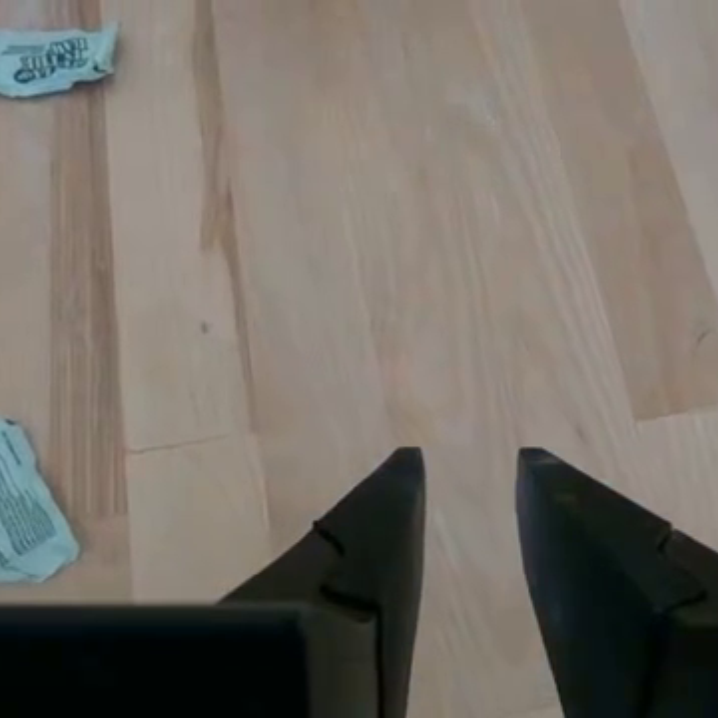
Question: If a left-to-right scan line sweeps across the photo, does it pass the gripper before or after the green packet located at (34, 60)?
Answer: after

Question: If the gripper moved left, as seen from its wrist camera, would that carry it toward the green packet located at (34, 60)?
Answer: yes

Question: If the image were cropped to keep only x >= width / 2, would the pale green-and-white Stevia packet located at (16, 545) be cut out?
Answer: yes

